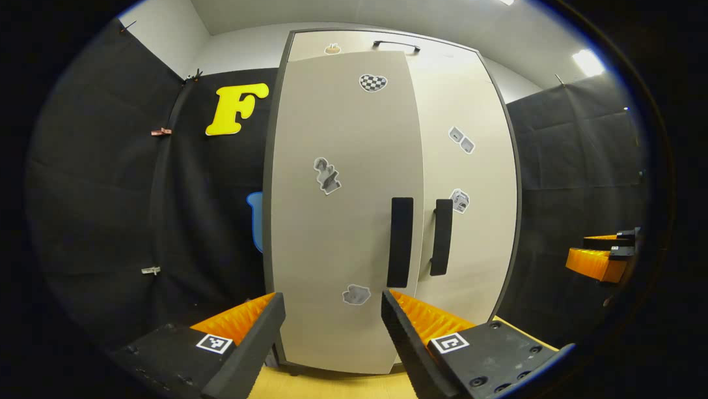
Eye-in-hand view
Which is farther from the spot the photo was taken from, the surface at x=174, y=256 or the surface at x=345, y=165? The surface at x=174, y=256 is the more distant one.
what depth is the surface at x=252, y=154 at It's roughly 30.5 in from the lens.
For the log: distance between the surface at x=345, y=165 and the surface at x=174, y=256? roughly 32.8 in
